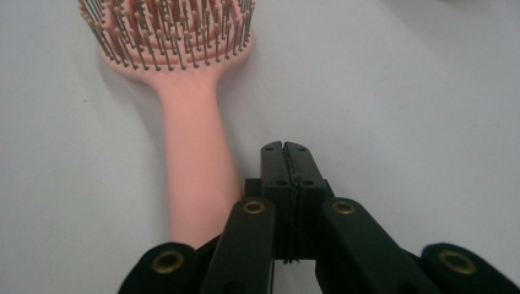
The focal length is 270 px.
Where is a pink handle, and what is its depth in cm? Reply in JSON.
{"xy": [202, 179], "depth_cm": 8.6}
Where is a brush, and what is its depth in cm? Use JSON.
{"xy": [174, 42], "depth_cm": 11.1}
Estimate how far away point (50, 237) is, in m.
0.10
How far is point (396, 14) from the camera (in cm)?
16.5
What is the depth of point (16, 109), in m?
0.11
